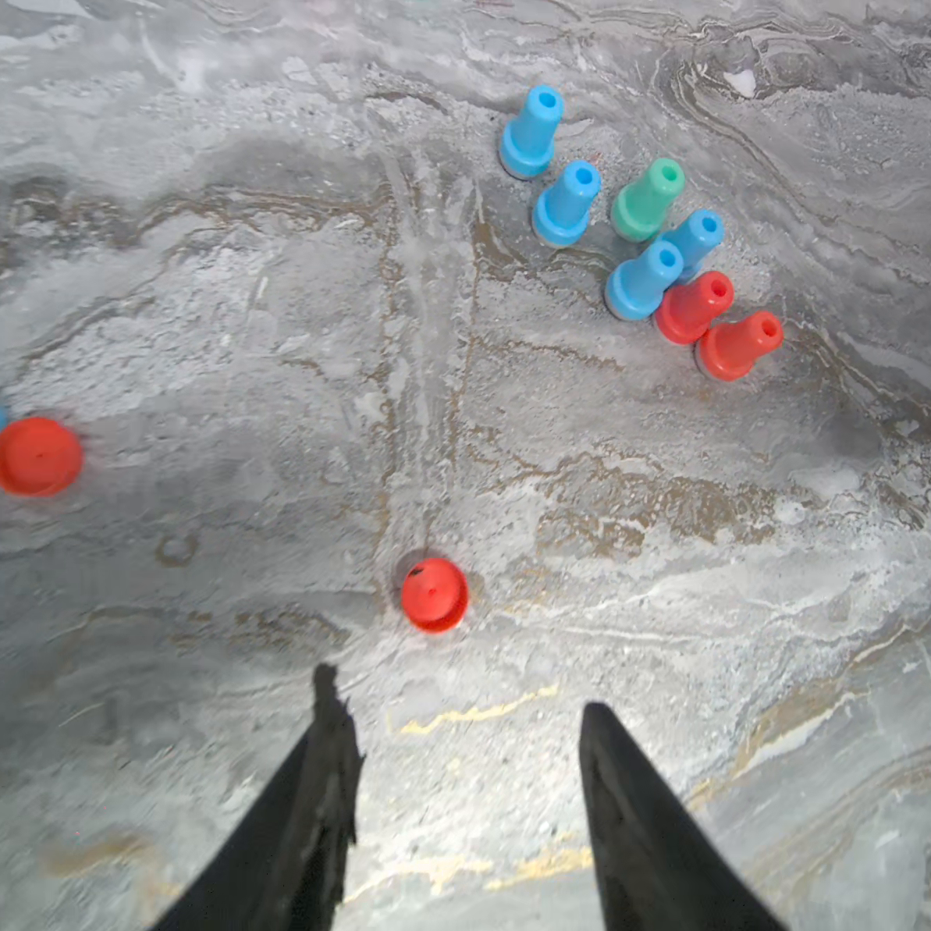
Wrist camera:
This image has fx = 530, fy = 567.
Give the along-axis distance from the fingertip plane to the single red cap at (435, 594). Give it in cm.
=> 9.5cm
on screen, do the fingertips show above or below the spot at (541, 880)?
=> above
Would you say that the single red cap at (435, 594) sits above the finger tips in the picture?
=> yes
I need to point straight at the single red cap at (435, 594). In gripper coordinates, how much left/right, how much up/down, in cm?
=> 1.3cm to the left, 5.6cm down
